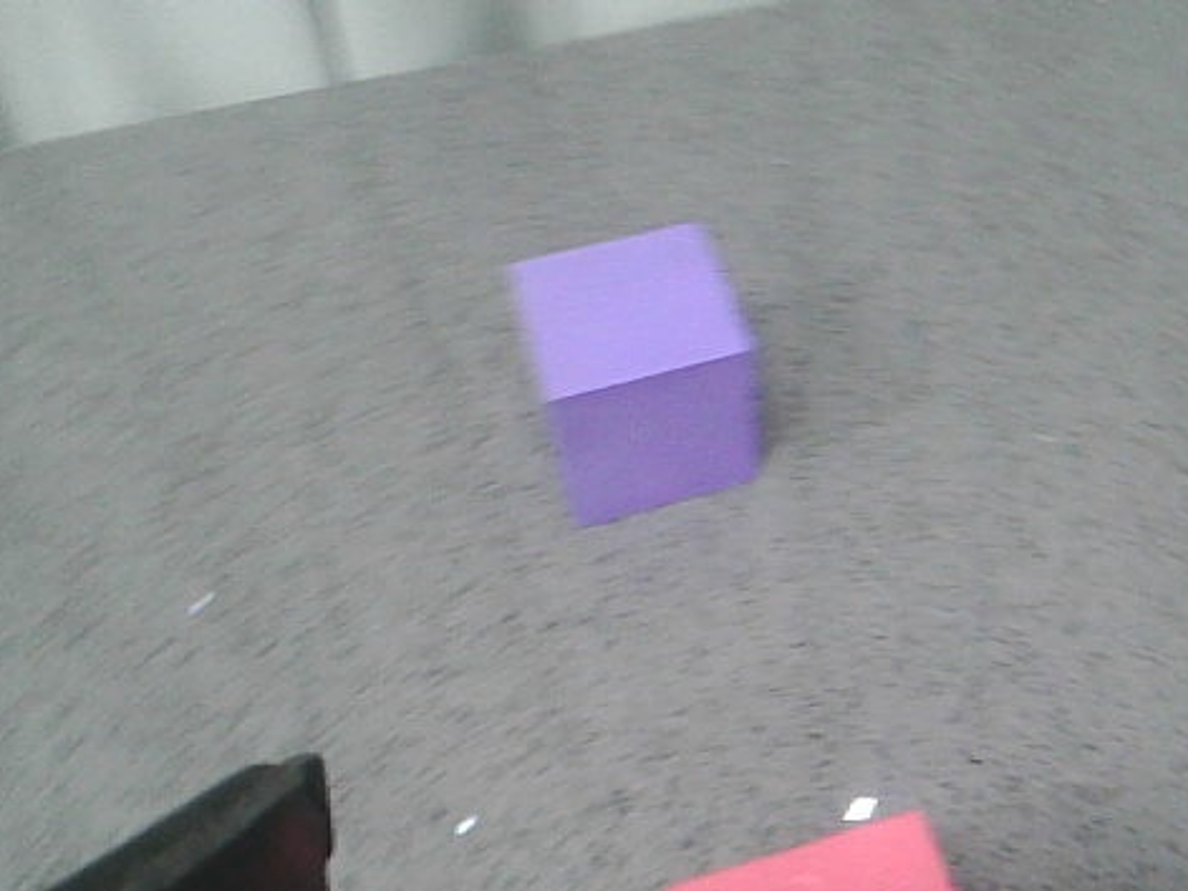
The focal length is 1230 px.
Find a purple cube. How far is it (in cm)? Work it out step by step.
Position in the image: (636, 334)
Opposite edges: (613, 243), (681, 499)
Apparent span = sqrt((681 - 613)^2 + (499 - 243)^2) = 265 px
True span ≈ 8.2 cm
Depth = focal length * true span / apparent span = 1230 * 8.2 / 265 = 38.1 cm
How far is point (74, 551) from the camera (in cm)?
40.1
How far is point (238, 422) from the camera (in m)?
0.431
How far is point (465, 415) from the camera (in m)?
0.428
